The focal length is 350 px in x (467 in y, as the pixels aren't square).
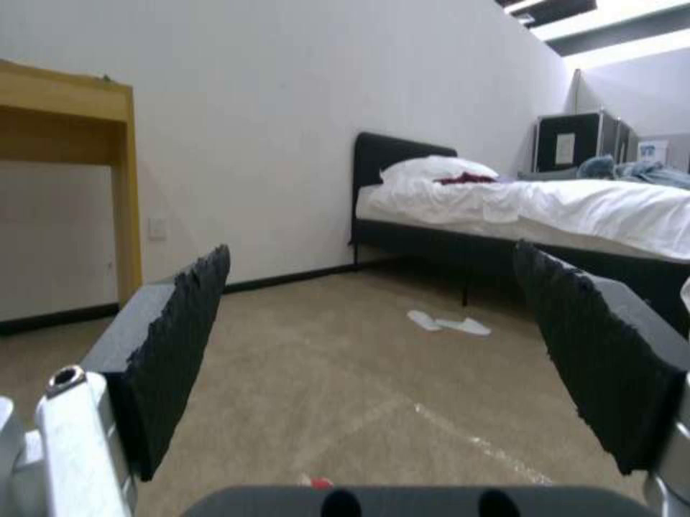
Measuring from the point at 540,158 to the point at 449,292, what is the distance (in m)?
3.28

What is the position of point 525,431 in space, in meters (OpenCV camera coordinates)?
(0.519, 0.372, 1.012)

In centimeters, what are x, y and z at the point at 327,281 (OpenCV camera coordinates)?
(-13.5, 11.3, 251.0)

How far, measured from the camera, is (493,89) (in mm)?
3925

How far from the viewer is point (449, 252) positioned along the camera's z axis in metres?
2.16

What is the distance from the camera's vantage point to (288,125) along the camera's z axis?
7.644 ft

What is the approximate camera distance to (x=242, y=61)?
6.846ft

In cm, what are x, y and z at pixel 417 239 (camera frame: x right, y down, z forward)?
(46.9, -10.6, 232.3)

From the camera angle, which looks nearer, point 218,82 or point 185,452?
point 185,452

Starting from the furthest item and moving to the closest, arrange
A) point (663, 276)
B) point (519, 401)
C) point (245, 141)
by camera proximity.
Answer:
point (245, 141) > point (663, 276) > point (519, 401)

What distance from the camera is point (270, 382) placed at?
123.4cm

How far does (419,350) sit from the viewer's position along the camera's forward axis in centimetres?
149.5

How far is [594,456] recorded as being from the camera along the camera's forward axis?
36.53 inches

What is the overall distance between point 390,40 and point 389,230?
1.23m

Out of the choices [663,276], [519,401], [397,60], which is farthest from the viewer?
[397,60]

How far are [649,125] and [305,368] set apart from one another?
5.77 m

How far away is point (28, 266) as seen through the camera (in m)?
1.56

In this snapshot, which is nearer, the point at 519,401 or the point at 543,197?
the point at 519,401

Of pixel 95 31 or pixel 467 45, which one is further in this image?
pixel 467 45

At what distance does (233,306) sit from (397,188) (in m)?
1.24

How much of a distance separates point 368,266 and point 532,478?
2.10m

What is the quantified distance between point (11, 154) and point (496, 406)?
2002 millimetres

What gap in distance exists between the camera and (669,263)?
1.39 metres
